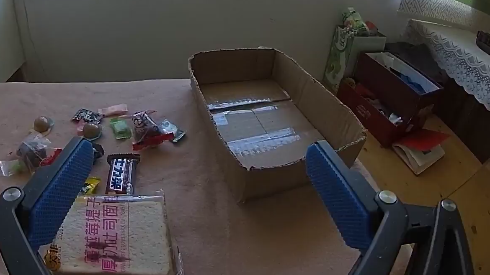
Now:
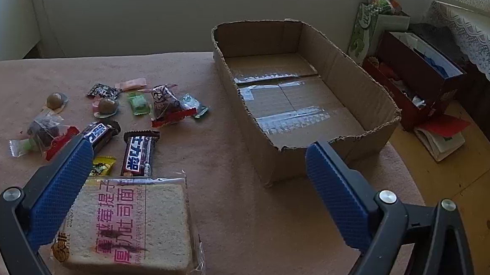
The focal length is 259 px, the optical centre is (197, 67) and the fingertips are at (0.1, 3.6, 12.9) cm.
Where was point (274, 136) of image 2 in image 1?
[246, 157]
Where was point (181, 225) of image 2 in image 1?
[161, 238]
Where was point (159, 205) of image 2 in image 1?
[140, 220]
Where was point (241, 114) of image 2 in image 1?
[214, 138]
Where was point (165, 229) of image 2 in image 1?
[146, 241]
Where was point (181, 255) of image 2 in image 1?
[161, 264]
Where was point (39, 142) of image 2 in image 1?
[28, 163]
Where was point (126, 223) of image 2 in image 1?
[111, 236]
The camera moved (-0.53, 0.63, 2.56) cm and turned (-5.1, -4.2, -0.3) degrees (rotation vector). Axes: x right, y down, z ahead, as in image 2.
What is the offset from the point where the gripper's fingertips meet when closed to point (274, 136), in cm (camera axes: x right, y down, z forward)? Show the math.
Match in image 1: (246, 157)
Lens distortion: too large to triangulate
Depth by eye ≈ 28.0 cm
Right of the camera ≈ 8.8 cm
Down from the camera ≈ 7.9 cm
Offset = (right, down, depth) − fingertips = (8.8, 7.9, 28.0) − (0.1, 3.6, 12.9) = (8.7, 4.3, 15.1) cm
Would closing now pinch that exact spot? no
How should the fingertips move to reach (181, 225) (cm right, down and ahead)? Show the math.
Match in image 1: (161, 238)
Lens distortion: too large to triangulate
Depth by eye ≈ 16.8 cm
Right of the camera ≈ -1.2 cm
Down from the camera ≈ 11.9 cm
Offset = (right, down, depth) − fingertips = (-1.2, 11.9, 16.8) − (0.1, 3.6, 12.9) = (-1.3, 8.3, 3.9) cm
Would closing now pinch that exact spot? no
